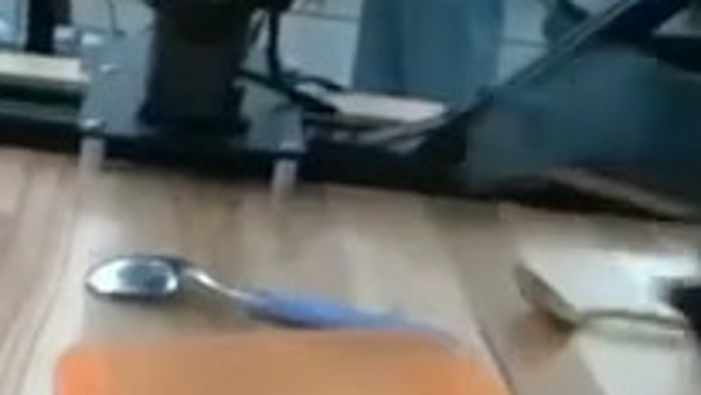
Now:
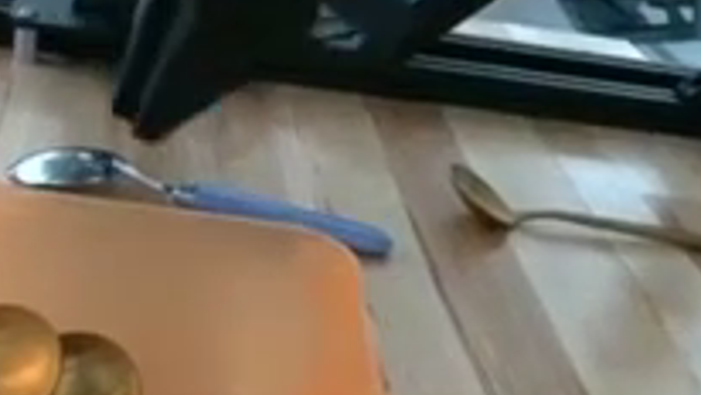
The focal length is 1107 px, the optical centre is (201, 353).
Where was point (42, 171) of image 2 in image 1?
[116, 280]
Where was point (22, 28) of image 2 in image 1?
[89, 138]
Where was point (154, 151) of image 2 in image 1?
[221, 256]
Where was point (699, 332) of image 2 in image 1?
out of view
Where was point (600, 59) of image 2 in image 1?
hidden
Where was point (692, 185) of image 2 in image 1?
out of view
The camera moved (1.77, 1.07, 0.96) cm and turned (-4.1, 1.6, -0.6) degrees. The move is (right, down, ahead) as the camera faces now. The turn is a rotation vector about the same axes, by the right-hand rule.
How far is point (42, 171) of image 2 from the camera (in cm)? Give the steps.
Same point in image 1: (116, 280)
Lens distortion: small
With the camera's turn undone = (116, 280) rotated by (4.1, -1.6, 0.6) degrees = (85, 199)
Disparity in x = 85 − 42 = 43 px
Pixels from centre = 85 − 201 = -116 px
Depth = (focal length × move right − pixels from centre × move ahead) ÷ disparity = (1107 × 1.77 − (-116) × 0.96) ÷ 43 = (1959.39 − (-111.36)) ÷ 43 = 2070.75 ÷ 43 = 48.2 cm
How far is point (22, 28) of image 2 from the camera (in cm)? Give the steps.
Same point in image 1: (89, 138)
Lens distortion: small
With the camera's turn undone = (89, 138) rotated by (4.1, -1.6, 0.6) degrees = (58, 52)
Disparity in x = 58 − 22 = 36 px
Pixels from centre = 58 − 201 = -143 px
Depth = (focal length × move right − pixels from centre × move ahead) ÷ disparity = (1107 × 1.77 − (-143) × 0.96) ÷ 36 = (1959.39 − (-137.28)) ÷ 36 = 2096.67 ÷ 36 = 58.2 cm
